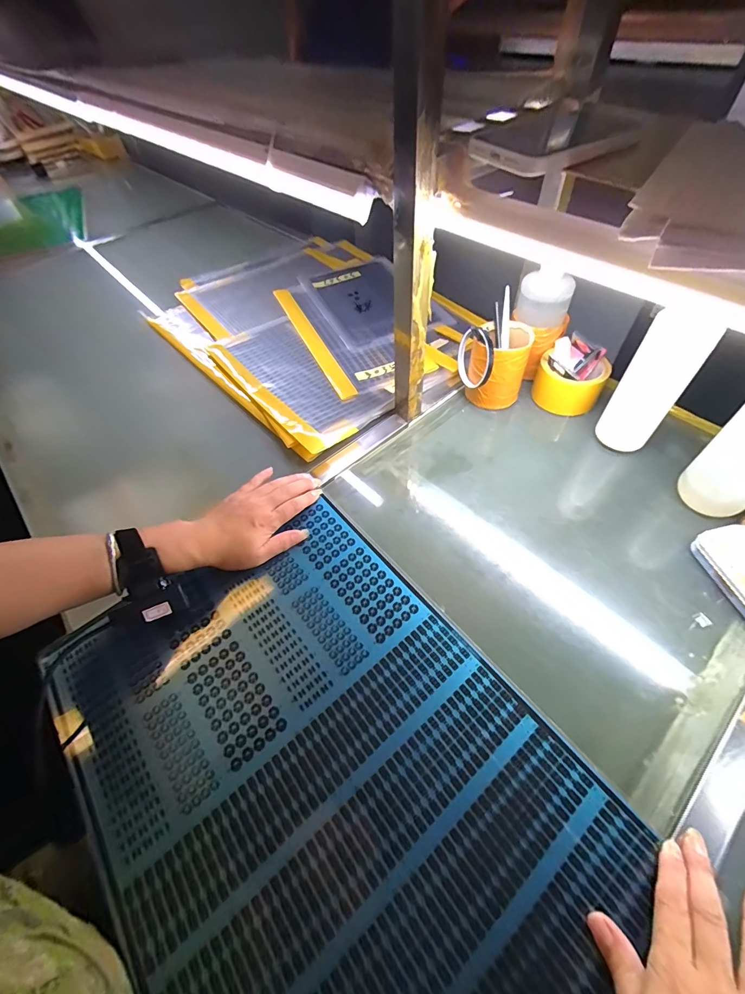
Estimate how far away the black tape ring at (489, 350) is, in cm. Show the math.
Endpoints: (477, 326), (473, 390)
Real span ≈ 9.5 cm
Apparent span = sqrt((477 - 473)^2 + (390 - 326)^2) = 64 px
Focal length ≈ 390 px
Distance = focal length * real span / apparent span = 390 * 9.5 / 64 = 57.9 cm
